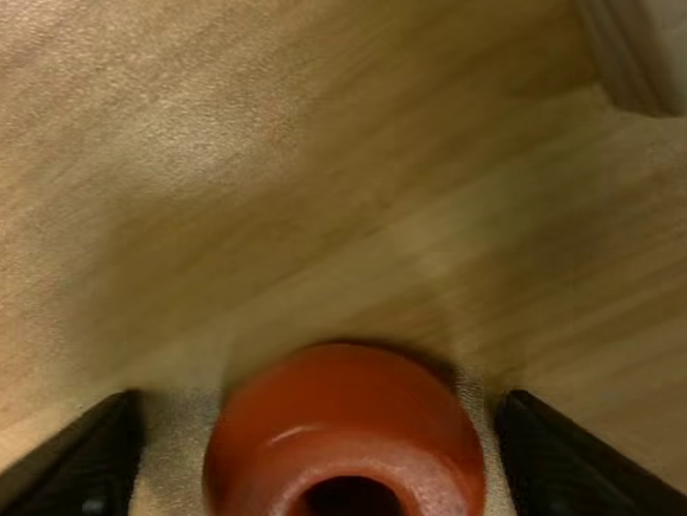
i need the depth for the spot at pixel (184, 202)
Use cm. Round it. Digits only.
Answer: 8
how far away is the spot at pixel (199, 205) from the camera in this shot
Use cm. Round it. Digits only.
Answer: 8
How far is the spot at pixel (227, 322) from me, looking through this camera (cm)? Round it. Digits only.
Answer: 9
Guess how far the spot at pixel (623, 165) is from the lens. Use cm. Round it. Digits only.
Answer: 8
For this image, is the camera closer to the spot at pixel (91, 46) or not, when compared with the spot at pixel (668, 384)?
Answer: yes
